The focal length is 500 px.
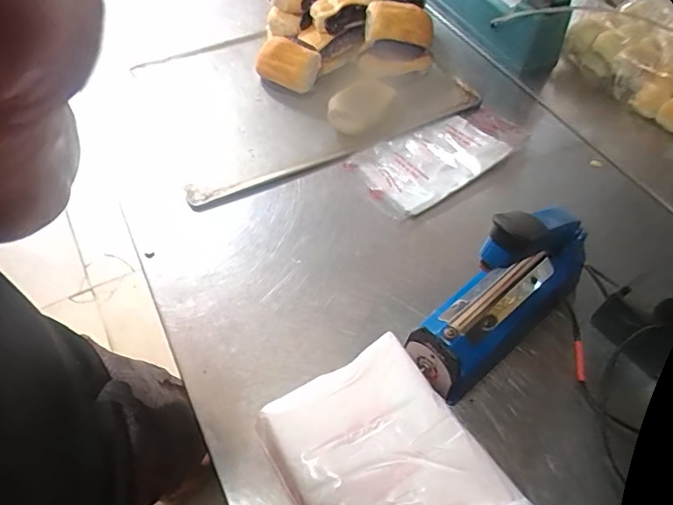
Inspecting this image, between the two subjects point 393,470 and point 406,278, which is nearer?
point 393,470

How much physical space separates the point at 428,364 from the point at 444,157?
12.68 inches

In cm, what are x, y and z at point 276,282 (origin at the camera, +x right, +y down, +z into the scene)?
(-6.9, 3.5, 57.6)

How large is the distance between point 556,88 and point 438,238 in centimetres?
40.8

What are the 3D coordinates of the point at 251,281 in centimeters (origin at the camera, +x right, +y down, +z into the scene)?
(-9.7, 3.4, 57.5)

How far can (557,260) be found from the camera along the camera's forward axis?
49.5 cm

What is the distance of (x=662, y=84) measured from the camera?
0.703 metres

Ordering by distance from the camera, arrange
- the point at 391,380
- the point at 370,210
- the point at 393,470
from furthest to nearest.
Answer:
the point at 370,210 > the point at 391,380 > the point at 393,470

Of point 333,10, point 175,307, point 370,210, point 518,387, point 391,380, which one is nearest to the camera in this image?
point 391,380

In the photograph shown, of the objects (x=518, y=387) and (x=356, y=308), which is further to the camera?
(x=356, y=308)

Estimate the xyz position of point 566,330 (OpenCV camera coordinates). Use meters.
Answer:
(0.243, 0.083, 0.531)

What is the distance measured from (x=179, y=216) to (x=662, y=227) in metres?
0.610

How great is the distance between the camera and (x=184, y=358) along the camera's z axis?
51.6 centimetres

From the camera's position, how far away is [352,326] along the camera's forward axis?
53.9cm

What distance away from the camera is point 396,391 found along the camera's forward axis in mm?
440

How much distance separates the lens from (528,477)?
46.4cm

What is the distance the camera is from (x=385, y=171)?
64.9 cm

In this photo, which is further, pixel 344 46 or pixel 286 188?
pixel 344 46

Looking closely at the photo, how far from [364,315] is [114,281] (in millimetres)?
1122

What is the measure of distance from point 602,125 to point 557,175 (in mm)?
157

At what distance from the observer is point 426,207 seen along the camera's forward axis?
0.630 m

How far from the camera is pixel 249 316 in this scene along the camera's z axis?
0.551m

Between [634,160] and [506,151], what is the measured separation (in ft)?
0.767
